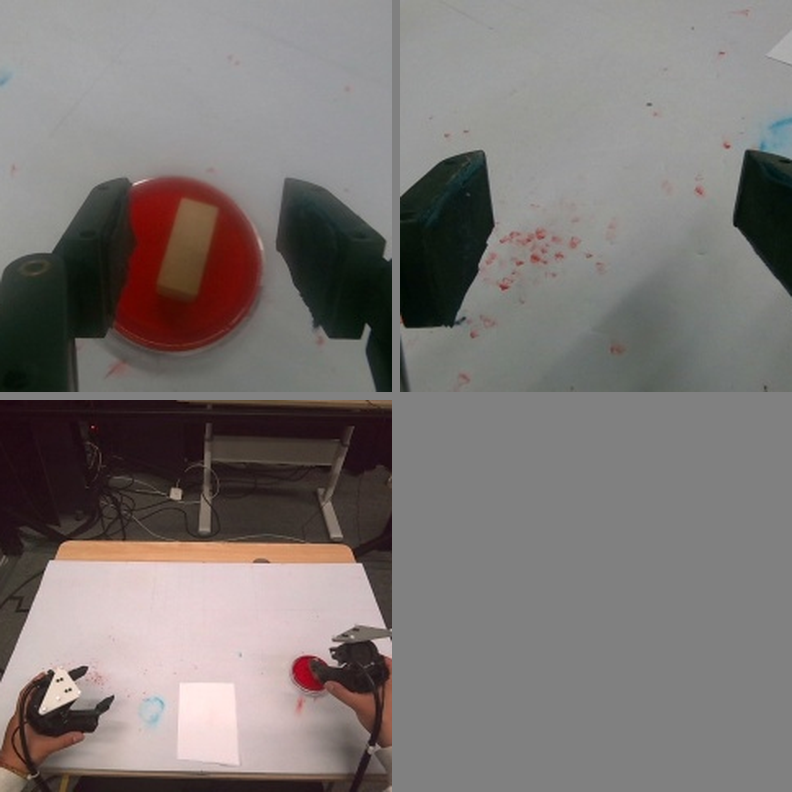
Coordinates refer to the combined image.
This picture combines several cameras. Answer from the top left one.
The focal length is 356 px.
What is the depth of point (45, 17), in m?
0.225
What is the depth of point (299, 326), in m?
0.159
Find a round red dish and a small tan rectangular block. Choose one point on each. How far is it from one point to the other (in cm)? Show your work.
Round red dish: at (234, 268), depth: about 15.1 cm
Small tan rectangular block: at (187, 249), depth: about 13.1 cm
Difference across the image: about 2.4 cm
Depth difference = 15.1 - 13.1 = 2.0 cm
Straight-line distance = sqrt(difference across the image^2 + depth difference^2) = sqrt(2.4^2 + 2.0^2) = 3.1 cm
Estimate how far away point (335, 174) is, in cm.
19.4
